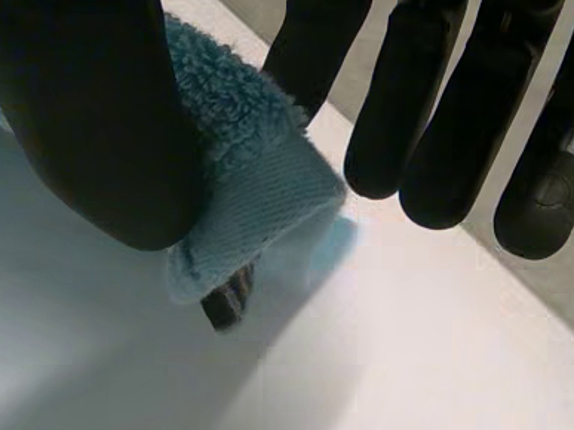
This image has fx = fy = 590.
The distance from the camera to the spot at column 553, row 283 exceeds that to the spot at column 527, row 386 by 16.7 cm.
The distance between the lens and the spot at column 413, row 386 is 36.6 cm.
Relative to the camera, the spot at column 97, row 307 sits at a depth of 26.4 cm.
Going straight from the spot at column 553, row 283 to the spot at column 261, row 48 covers 42.6 cm.
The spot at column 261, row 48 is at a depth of 67.6 cm.
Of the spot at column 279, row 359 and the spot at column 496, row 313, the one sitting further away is the spot at column 496, row 313.
